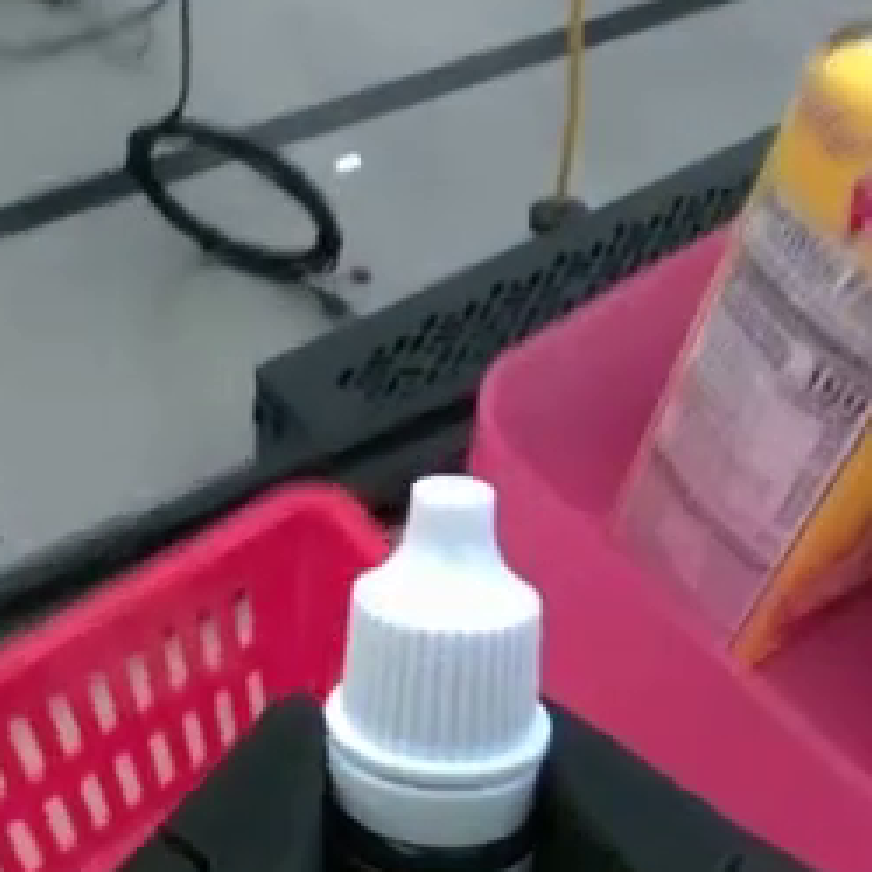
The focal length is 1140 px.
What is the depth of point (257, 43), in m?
1.826
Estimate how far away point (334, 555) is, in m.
0.190
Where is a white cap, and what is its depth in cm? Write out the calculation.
Position in the image: (439, 730)
Edge pixels: (437, 478), (437, 845)
Apparent size = 845 - 478 = 367 px
Real size: about 2.8 cm
Depth = focal length * real size / apparent size = 1140 * 2.8 / 367 = 8.7 cm
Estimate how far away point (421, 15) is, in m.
1.892
